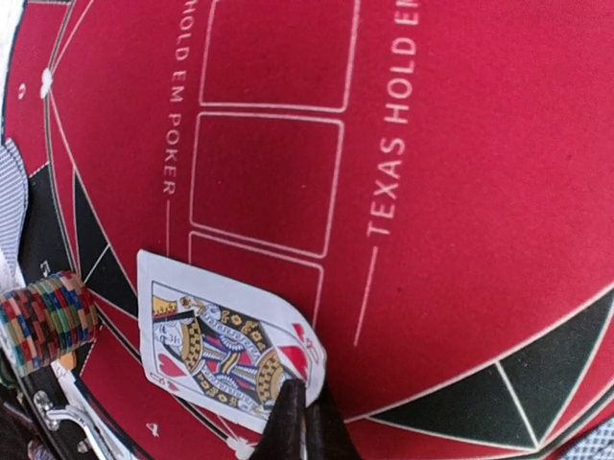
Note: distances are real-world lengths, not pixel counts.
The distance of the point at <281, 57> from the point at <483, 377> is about 10.1 centimetres.
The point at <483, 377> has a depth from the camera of 7.2 centimetres.
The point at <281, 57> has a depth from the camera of 7.8 centimetres.
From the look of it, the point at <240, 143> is 8.7 centimetres from the camera.
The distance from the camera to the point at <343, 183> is 7.9 centimetres.
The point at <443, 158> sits 6.9 centimetres from the camera.
